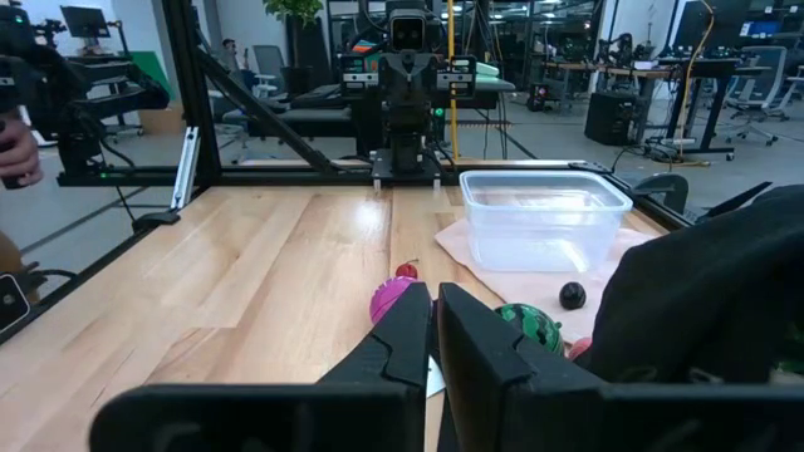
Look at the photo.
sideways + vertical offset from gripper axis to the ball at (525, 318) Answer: 8.1 centimetres to the right, 10.8 centimetres down.
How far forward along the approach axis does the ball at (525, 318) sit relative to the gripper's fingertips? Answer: 15.9 centimetres.
